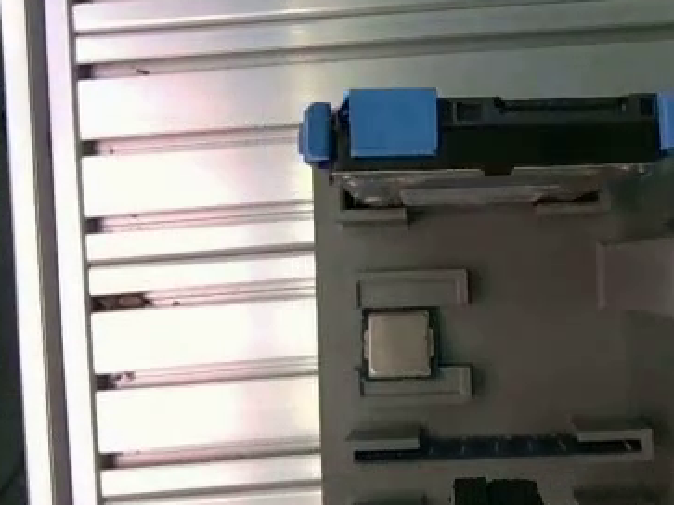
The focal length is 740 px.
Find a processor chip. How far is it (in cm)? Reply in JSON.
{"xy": [396, 346], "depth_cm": 35.9}
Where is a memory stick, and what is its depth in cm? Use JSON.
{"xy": [494, 450], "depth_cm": 35.6}
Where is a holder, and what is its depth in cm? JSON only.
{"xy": [671, 390], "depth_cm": 37.2}
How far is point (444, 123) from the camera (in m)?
0.224
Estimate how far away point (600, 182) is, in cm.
27.5
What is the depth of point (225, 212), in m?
0.378
